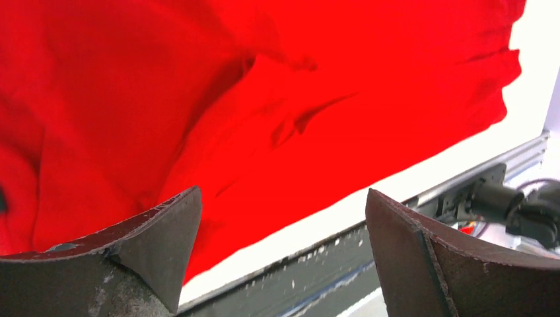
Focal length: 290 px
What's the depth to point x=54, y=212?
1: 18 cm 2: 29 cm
1
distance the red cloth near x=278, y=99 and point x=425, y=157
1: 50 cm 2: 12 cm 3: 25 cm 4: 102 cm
3
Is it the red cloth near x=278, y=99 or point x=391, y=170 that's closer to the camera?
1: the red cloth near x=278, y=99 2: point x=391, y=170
1
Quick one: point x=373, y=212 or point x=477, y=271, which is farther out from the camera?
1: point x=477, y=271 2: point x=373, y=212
2
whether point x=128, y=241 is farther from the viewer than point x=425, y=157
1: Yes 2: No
2
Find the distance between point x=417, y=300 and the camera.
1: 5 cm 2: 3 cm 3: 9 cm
3
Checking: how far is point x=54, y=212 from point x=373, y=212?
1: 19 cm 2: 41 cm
1
